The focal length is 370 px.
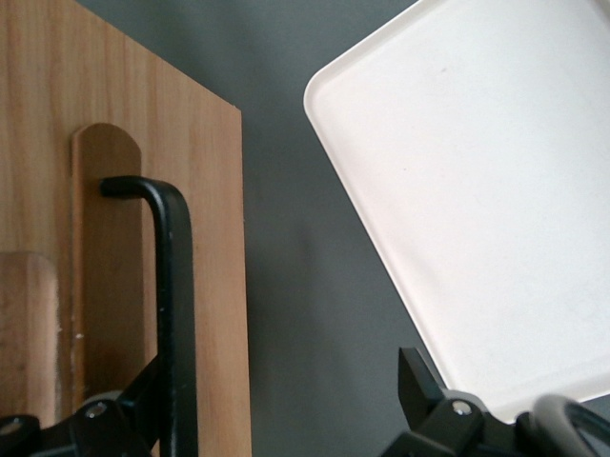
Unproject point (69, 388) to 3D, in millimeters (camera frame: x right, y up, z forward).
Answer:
(-85, -56, 128)

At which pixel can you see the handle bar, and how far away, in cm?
(176,314), 12.3 cm

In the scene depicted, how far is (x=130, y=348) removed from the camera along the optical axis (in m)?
0.150

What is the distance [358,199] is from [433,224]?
0.077m

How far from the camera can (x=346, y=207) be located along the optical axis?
0.387 metres

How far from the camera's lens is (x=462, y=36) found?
346mm

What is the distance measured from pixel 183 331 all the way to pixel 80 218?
0.061 m

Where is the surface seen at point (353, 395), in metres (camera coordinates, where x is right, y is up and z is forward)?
(0.046, -0.176, 0.385)

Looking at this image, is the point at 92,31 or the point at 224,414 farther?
the point at 224,414

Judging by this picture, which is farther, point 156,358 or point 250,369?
point 250,369

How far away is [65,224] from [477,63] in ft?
1.172

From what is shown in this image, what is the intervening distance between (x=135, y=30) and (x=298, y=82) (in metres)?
0.257

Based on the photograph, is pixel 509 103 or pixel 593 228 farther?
pixel 509 103

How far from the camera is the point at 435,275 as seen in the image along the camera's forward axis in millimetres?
353

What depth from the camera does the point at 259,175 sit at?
0.423 metres

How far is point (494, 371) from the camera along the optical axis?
1.098ft

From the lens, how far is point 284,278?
41.3cm

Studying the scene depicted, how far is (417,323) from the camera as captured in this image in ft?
1.173
